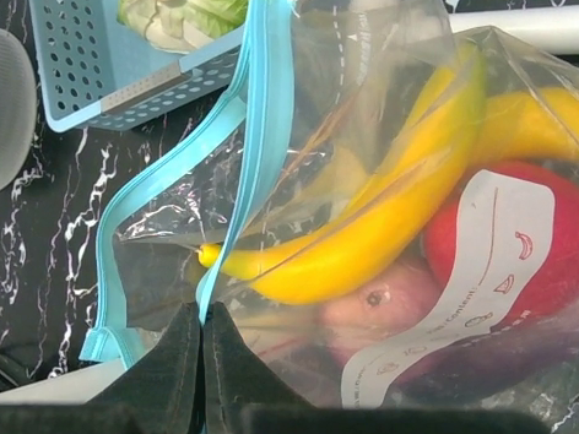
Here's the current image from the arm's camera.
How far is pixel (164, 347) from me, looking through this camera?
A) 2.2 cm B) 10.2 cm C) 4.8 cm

B)

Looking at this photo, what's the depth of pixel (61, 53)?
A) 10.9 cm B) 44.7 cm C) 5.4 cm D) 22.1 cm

B)

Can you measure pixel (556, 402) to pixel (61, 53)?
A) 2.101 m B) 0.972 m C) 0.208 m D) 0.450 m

D)

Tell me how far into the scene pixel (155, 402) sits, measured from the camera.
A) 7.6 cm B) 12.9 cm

A)

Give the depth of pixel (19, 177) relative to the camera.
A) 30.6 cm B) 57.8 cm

B)

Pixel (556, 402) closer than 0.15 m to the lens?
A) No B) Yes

A)

